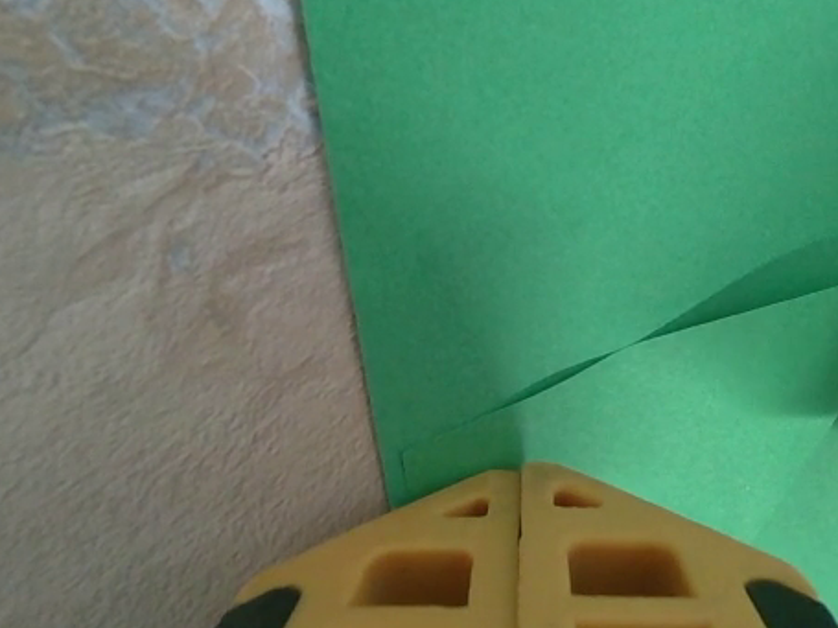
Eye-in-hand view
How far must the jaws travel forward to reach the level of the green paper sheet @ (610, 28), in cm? 1.6cm.
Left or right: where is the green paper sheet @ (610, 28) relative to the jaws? Right.
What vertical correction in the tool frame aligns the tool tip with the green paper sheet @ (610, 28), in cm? 5.7cm up.
